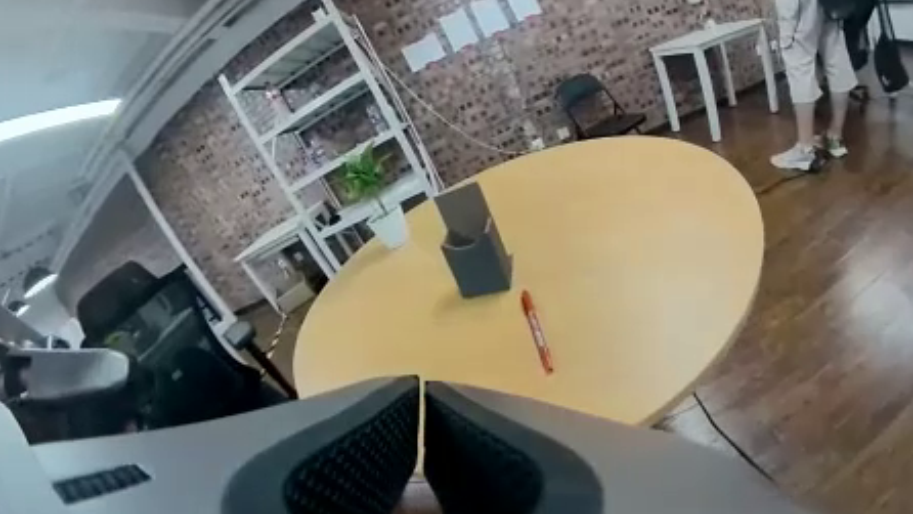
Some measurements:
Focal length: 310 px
Prompt: What size is the holder along its longest edge (cm)?
Response: Approx. 17.8 cm.

Prompt: How far does the marker lie from the point of view of this shot (cm)?
Response: Approx. 35.4 cm.

Prompt: What's the holder's width (cm)?
Response: Approx. 9.1 cm.

Prompt: I'm wondering how far the holder @ column 475, row 248 is from the marker @ column 537, row 332. Measure in cm.
Response: Approx. 15.2 cm.

Prompt: Along the viewing direction, how far away is the holder (cm)?
Response: Approx. 45.4 cm.

